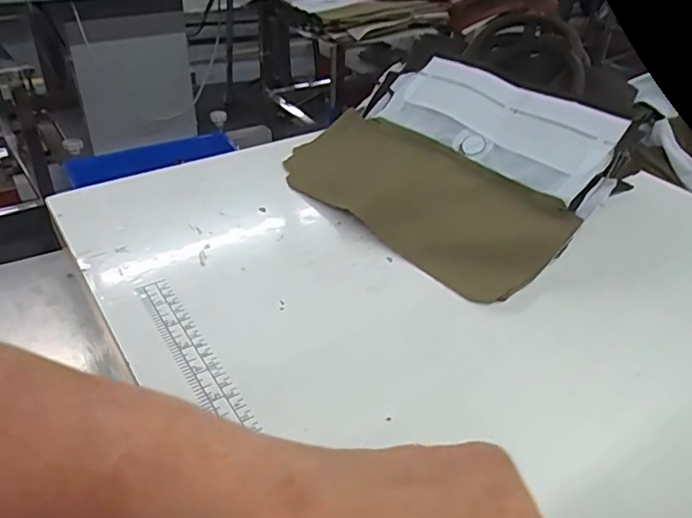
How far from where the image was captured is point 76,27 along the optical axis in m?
1.699

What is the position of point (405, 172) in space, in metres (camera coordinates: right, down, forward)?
(0.055, -0.080, 0.539)

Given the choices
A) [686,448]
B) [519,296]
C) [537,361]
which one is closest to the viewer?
[686,448]

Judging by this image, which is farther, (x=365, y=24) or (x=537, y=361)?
(x=365, y=24)

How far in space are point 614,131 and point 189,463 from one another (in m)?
0.440

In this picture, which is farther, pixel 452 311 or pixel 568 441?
pixel 452 311

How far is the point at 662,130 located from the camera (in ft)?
3.711

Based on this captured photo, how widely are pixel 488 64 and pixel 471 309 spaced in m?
0.278

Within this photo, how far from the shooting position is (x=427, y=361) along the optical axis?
0.383 meters

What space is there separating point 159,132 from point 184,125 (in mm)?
94

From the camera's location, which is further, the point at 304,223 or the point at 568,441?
the point at 304,223

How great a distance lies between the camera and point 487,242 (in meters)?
0.465

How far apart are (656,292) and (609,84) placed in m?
0.197

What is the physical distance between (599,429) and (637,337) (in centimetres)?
9.4

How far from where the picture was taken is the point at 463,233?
476mm

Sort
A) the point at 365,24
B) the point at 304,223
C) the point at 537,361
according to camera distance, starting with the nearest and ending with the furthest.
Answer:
the point at 537,361 → the point at 304,223 → the point at 365,24

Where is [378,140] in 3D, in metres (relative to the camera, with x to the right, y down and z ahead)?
(0.033, -0.119, 0.580)

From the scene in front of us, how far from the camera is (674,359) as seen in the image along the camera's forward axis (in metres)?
0.390

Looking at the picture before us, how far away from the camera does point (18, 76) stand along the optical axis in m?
1.259

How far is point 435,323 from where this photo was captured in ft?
1.348

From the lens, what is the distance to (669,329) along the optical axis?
416 mm

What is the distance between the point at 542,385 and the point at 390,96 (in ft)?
1.170

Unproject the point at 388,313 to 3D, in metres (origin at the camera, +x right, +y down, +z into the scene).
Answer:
(0.031, 0.039, 0.415)
